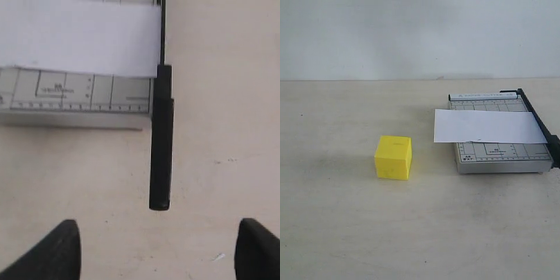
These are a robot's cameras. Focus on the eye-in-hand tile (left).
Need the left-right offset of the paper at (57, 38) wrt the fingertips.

left by 11.3 cm

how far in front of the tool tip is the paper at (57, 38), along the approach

31.1 cm

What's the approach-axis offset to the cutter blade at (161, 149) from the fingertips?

17.4 cm

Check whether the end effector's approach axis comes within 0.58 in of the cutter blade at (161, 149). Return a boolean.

false

